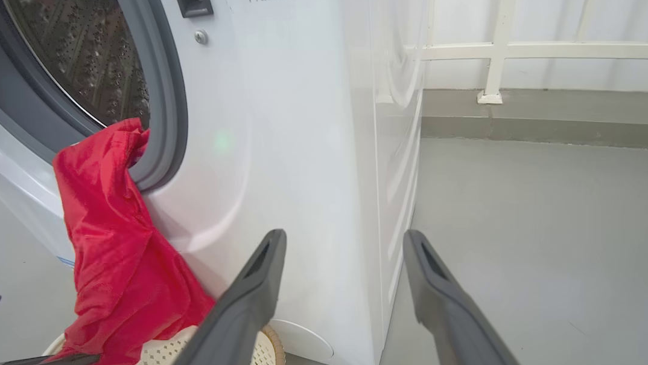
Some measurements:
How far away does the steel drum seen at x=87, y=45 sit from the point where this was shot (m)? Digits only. 0.558
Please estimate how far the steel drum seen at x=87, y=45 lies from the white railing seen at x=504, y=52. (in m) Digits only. 1.064
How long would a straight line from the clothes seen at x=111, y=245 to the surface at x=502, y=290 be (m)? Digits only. 0.583
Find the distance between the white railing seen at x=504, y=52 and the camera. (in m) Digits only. 0.926
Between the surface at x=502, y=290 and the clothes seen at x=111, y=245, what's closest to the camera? clothes seen at x=111, y=245
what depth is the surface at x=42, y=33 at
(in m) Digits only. 0.487
